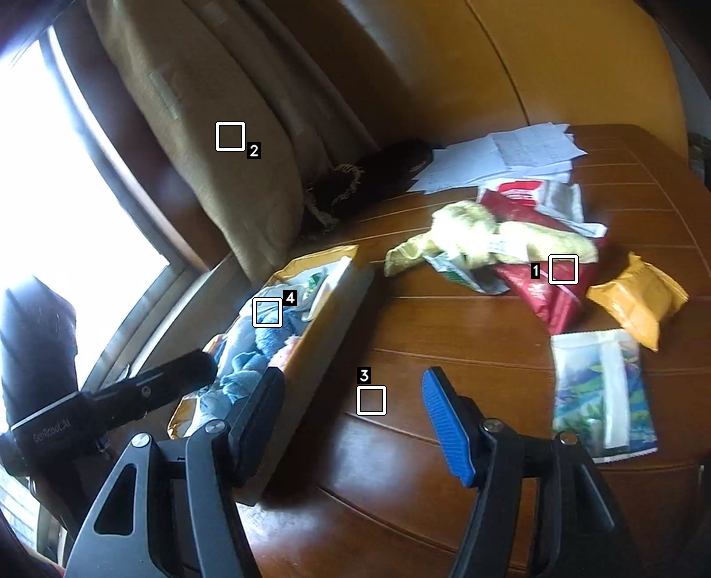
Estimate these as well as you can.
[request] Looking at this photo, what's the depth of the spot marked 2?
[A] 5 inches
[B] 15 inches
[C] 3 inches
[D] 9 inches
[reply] B
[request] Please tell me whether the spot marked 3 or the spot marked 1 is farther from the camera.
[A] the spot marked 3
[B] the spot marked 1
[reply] A
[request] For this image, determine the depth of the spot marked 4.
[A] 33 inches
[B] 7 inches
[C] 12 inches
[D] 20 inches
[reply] C
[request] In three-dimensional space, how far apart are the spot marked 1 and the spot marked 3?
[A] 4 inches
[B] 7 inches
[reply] B
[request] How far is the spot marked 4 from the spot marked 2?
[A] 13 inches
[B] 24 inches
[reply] A
